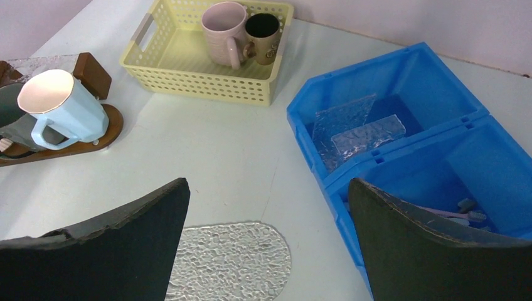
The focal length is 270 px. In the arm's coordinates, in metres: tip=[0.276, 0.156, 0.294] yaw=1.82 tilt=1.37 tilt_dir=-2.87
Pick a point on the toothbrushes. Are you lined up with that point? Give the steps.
Toothbrushes: pixel (463, 209)
Where the gripper would land if lowered vertically: (288, 252)
Gap right in the image ≈ 0.264 m
Gap up in the image ≈ 0.055 m
Image right, in the arm's axes = (cos(yaw), sin(yaw)) = (cos(1.82), sin(1.82)) = (-0.247, 0.969)
Image up, in the arm's axes = (-sin(yaw), cos(yaw)) = (-0.969, -0.247)
Move = gap right · image right + gap up · image up = 0.264 · (-0.247, 0.969) + 0.055 · (-0.969, -0.247) = (-0.119, 0.242) m
New position = tip + move = (0.276, 0.156) + (-0.119, 0.242) = (0.157, 0.398) m
Distance to move = √((-0.119)² + 0.242²) = 0.270 m
Lined up (within 0.02 m)? 0.270 ≥ 0.02, so no
